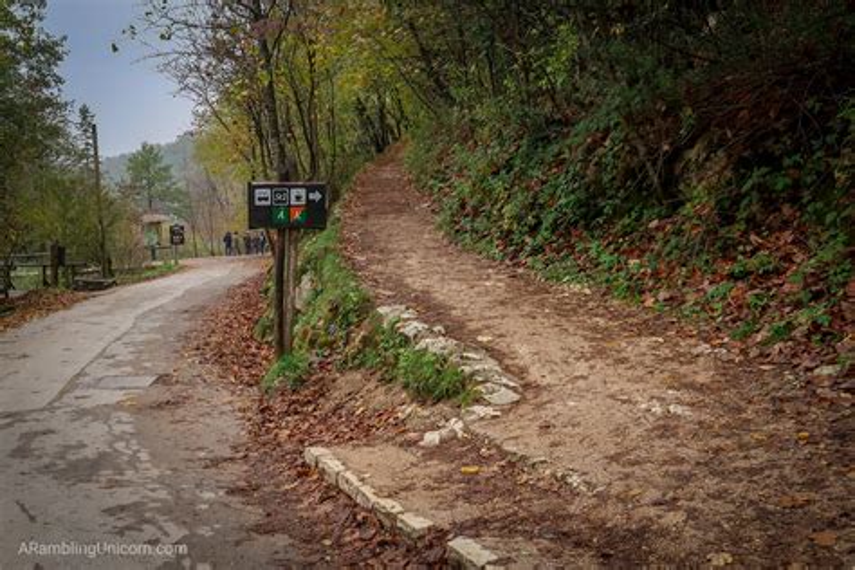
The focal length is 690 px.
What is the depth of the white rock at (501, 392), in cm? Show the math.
Opposite edges: (477, 388), (520, 397)
True size ≈ 39.3 cm
Size in pixels = √((520 - 477)² + (397 - 388)²) = 44 px
Depth = focal length · true size / size in pixels = 690 · 39.3 / 44 = 616.3 cm
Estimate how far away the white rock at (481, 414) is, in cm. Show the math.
Opposite edges: (462, 417), (500, 410)
True size ≈ 33.6 cm
Size in pixels = √((500 - 462)² + (417 - 410)²) = 39 px
Depth = focal length · true size / size in pixels = 690 · 33.6 / 39 = 594.5 cm
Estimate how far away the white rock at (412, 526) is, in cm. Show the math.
Opposite edges: (397, 515), (430, 529)
True size ≈ 22.4 cm
Size in pixels = √((430 - 397)² + (529 - 515)²) = 36 px
Depth = focal length · true size / size in pixels = 690 · 22.4 / 36 = 429.3 cm
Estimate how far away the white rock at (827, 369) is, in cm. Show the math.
Opposite edges: (813, 371), (840, 369)
True size ≈ 20.9 cm
Size in pixels = √((840 - 813)² + (371 - 369)²) = 27 px
Depth = focal length · true size / size in pixels = 690 · 20.9 / 27 = 534.1 cm
